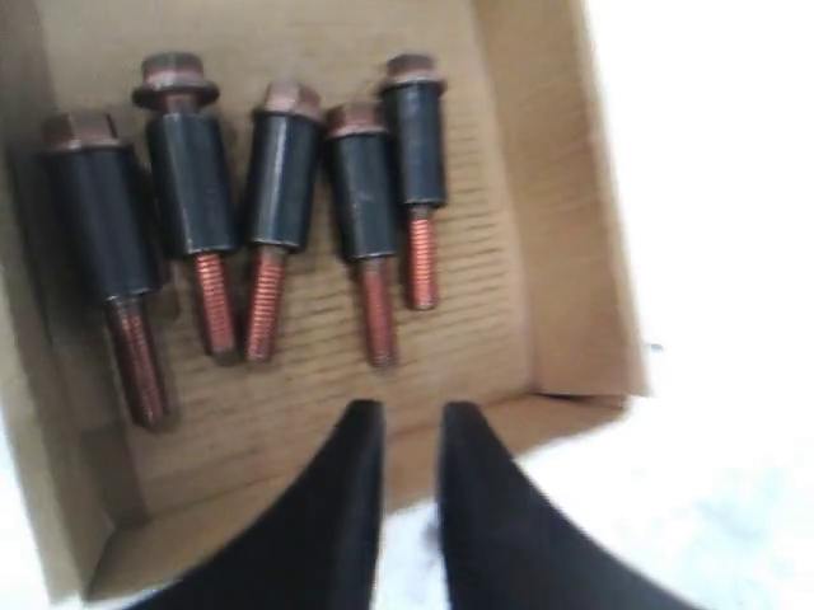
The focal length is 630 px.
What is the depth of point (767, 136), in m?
0.313
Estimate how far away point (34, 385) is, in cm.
15.1
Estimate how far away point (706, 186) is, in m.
0.293
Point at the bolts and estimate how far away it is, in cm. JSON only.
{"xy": [286, 167], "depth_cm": 18.8}
